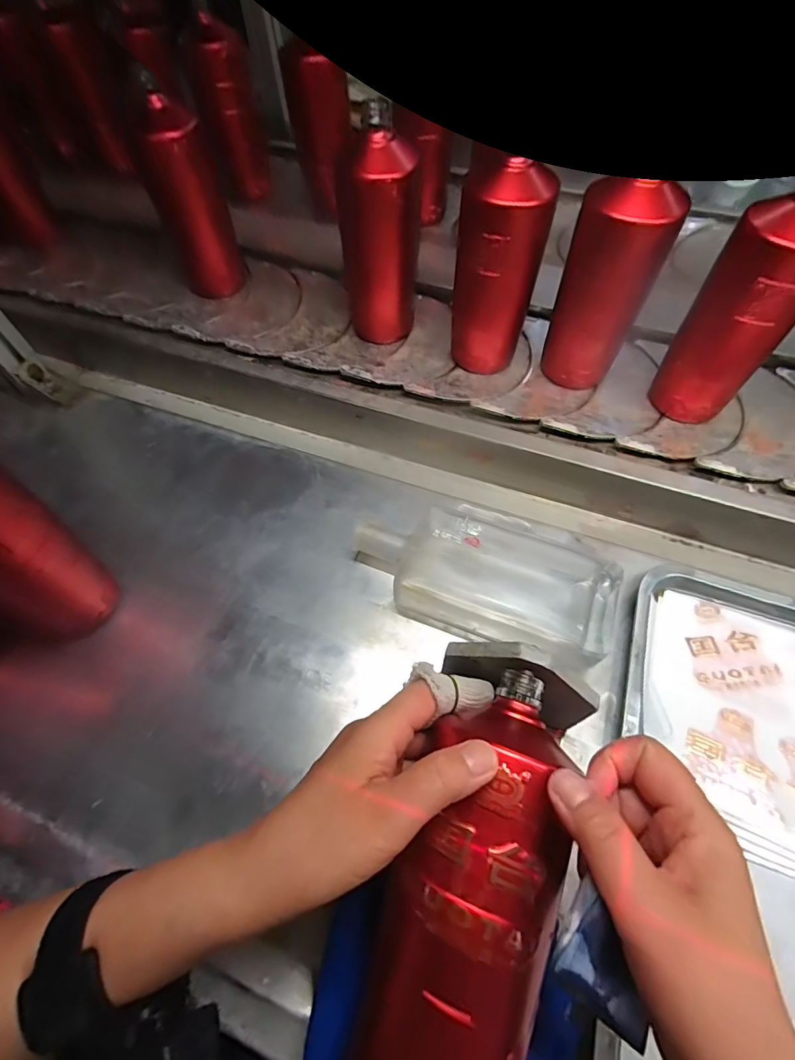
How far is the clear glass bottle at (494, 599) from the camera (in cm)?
40.5
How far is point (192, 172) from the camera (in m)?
0.542
